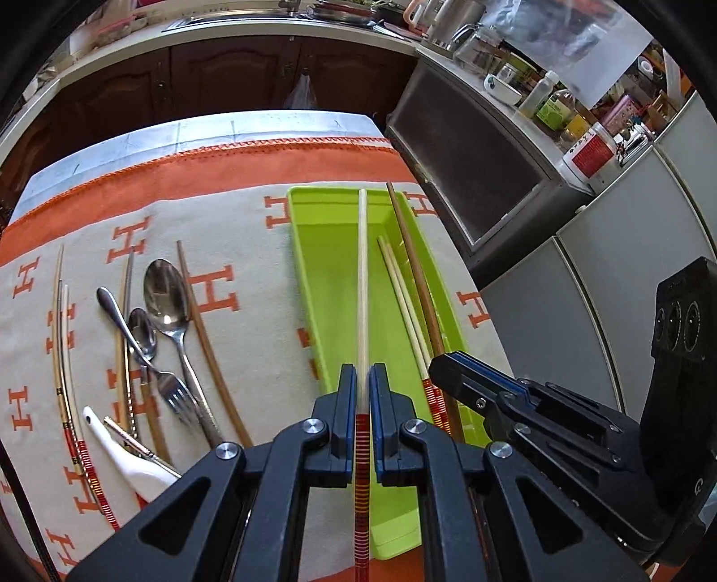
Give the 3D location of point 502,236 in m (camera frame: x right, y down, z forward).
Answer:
(0.352, -0.163, 0.587)

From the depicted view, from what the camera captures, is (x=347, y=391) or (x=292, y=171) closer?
(x=347, y=391)

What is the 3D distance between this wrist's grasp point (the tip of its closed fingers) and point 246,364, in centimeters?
10.7

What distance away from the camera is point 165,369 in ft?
0.561

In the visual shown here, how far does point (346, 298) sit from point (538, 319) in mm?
530

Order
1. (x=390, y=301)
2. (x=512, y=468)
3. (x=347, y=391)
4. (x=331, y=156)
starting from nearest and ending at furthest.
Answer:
(x=512, y=468) → (x=347, y=391) → (x=390, y=301) → (x=331, y=156)

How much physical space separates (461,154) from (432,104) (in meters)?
0.197

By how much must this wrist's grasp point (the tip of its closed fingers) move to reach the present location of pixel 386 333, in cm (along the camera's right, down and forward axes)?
(2.6, -0.9, 10.9)

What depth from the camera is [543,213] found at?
1.604ft

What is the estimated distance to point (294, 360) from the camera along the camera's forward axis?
208mm

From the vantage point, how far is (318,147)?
325mm

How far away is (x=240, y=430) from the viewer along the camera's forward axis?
17.2cm

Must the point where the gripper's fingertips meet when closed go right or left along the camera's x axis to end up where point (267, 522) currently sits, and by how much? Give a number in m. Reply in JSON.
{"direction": "left", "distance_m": 0.019}

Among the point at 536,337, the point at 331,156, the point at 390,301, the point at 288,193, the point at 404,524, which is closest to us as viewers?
the point at 404,524

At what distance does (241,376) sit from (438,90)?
2.784ft

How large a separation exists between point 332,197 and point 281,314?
11.7 cm

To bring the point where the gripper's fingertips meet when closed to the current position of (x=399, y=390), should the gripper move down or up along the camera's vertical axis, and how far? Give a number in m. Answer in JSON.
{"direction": "down", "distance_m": 0.038}

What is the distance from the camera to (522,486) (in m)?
0.051

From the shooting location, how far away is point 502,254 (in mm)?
631

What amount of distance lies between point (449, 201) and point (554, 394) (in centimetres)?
69.9

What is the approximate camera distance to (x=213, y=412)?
17.2 centimetres

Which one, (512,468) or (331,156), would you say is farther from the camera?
(331,156)

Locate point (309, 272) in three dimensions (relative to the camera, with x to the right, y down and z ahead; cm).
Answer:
(-4.2, -2.8, 24.1)

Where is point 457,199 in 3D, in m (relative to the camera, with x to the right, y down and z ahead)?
(0.274, -0.284, 0.679)

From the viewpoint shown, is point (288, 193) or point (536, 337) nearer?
point (288, 193)

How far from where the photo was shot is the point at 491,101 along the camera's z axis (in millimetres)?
458

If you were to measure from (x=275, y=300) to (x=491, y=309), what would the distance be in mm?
620
